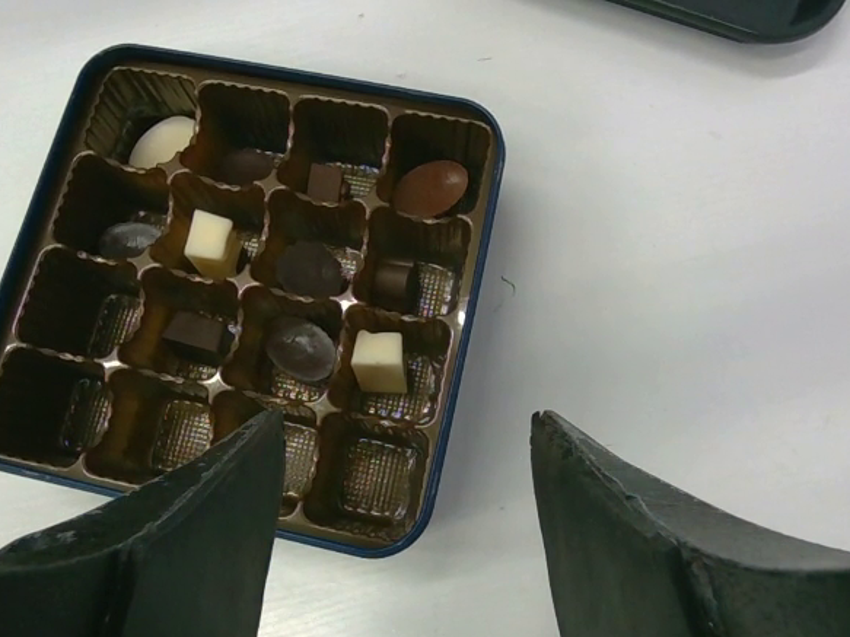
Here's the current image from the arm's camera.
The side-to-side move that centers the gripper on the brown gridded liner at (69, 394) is 0.154 metres left.
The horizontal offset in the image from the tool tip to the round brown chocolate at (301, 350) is 0.046 metres left.
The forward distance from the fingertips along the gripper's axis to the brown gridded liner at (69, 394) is 0.083 metres.
